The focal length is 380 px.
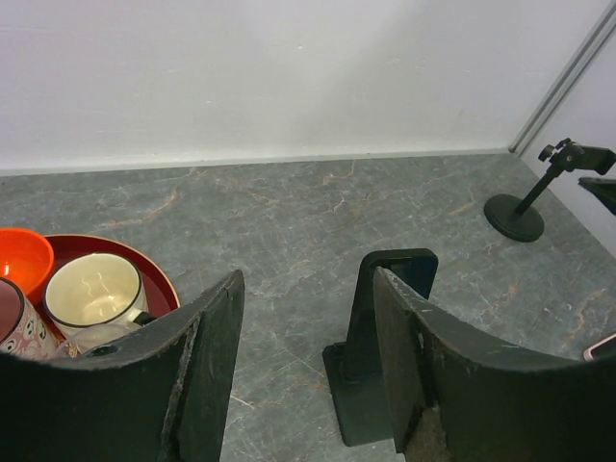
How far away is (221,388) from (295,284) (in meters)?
0.418

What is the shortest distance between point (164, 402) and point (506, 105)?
912mm

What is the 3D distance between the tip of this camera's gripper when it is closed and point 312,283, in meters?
0.390

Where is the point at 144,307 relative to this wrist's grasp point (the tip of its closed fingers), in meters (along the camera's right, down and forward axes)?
(-0.175, 0.060, 0.244)

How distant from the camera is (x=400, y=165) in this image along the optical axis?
0.762m

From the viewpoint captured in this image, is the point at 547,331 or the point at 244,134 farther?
the point at 244,134

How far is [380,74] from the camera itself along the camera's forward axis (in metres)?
0.659

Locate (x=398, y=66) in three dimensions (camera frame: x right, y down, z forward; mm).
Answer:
(150, -290, 658)

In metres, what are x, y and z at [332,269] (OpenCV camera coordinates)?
(0.028, 0.055, 0.557)

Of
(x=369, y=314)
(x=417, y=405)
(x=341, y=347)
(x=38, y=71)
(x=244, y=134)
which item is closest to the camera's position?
(x=417, y=405)

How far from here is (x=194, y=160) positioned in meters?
0.660

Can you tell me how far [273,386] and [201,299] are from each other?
1.177 ft

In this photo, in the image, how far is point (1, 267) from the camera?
0.434 meters

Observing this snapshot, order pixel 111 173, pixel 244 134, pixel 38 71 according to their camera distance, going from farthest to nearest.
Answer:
pixel 244 134 → pixel 111 173 → pixel 38 71

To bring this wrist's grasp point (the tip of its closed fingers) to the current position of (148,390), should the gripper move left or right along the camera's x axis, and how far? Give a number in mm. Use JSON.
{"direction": "left", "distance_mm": 26}

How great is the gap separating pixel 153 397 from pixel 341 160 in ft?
2.284

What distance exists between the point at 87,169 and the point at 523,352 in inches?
26.68

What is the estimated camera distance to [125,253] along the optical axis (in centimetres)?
48.8

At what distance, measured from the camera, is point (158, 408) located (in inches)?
2.61

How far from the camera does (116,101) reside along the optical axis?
1.839 ft

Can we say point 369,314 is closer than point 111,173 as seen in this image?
Yes

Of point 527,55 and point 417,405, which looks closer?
point 417,405

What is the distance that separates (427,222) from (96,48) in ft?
1.863

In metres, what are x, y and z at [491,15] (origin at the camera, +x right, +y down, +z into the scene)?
(0.303, -0.370, 0.636)

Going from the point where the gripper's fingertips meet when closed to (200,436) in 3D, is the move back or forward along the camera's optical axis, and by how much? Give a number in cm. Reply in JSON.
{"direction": "back", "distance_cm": 5.8}

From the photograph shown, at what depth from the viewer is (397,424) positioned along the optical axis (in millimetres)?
110

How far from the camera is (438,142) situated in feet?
2.721
